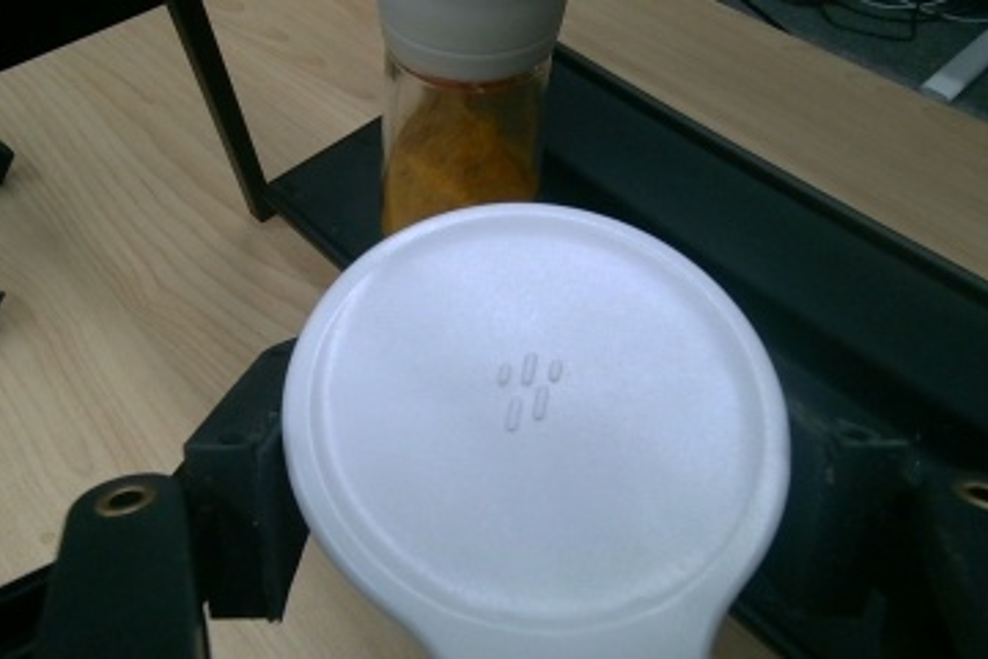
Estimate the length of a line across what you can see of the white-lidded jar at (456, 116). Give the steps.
True size ≈ 5.1 cm
Edges: (385, 116), (539, 116)
Apparent size = 539 − 385 = 154 px
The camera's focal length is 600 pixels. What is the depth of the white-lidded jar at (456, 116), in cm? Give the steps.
Depth = focal length × true size / apparent size = 600 × 5.1 / 154 = 19.9 cm
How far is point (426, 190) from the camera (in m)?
0.211
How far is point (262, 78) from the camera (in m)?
0.357
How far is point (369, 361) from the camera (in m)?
0.063
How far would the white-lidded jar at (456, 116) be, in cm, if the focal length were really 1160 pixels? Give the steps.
Depth = focal length × true size / apparent size = 1160 × 5.1 / 154 = 38.4 cm
